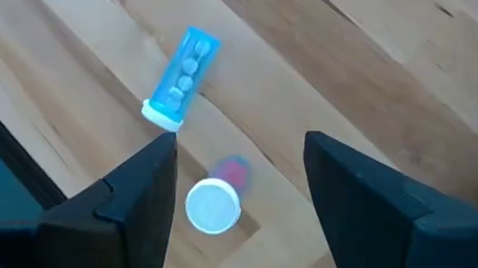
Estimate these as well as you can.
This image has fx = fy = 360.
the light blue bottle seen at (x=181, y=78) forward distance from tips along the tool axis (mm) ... 125
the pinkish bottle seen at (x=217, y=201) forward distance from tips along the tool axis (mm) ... 49
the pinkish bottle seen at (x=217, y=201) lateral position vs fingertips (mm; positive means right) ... -8
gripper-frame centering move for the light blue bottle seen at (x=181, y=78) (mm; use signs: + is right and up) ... [-31, -23]
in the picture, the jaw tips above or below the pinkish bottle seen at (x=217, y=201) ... above
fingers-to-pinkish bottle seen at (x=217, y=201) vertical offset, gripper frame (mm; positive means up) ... -60
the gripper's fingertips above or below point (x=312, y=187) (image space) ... above
